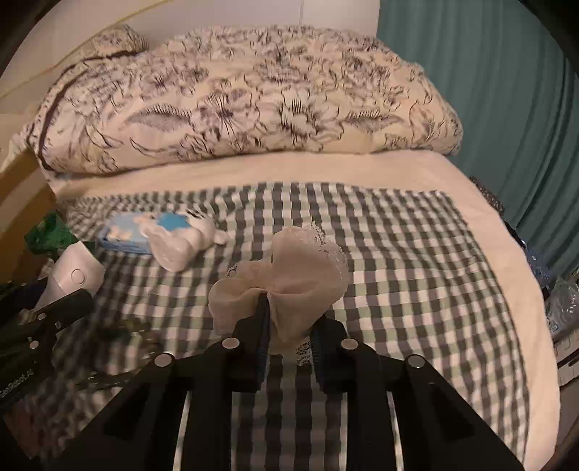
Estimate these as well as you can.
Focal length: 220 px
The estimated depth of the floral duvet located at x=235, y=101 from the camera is 10.9 inches.
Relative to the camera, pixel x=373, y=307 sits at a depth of 6.3 inches.
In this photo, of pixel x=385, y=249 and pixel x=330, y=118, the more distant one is pixel x=330, y=118.
